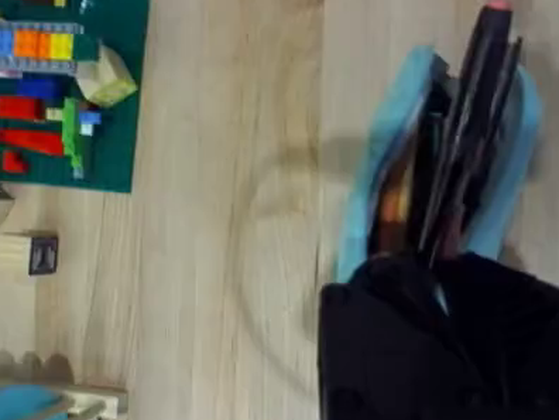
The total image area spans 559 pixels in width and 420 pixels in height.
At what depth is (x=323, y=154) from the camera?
36.3 cm

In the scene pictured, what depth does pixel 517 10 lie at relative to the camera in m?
0.33

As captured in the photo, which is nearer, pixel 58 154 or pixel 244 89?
pixel 244 89

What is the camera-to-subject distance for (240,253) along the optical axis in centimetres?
37.6

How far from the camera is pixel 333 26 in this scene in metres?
0.36

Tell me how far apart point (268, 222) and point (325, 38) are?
0.446 ft

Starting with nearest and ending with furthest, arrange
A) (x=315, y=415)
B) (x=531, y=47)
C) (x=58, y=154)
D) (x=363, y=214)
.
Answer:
(x=363, y=214) < (x=531, y=47) < (x=315, y=415) < (x=58, y=154)

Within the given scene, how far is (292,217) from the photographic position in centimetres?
36.7

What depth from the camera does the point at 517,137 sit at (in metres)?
0.26

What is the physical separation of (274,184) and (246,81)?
0.258 feet

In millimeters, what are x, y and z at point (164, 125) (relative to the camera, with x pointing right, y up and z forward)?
(-86, 64, 396)

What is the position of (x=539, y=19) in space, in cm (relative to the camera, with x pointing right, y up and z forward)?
(17.0, 12.4, 32.8)

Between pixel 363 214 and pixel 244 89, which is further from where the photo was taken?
pixel 244 89

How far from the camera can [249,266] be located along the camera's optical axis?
1.227 ft

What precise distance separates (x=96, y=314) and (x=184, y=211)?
0.353ft

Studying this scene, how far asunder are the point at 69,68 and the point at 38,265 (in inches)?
5.89

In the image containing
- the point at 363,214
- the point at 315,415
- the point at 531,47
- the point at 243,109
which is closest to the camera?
the point at 363,214

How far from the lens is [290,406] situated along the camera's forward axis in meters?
0.36

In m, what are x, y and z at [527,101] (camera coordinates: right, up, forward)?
(0.125, 0.055, 0.254)

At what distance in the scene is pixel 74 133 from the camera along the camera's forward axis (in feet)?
1.25

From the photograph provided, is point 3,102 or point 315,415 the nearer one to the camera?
point 315,415

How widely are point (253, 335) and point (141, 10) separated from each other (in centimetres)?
25.9

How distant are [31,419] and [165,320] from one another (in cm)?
10.7
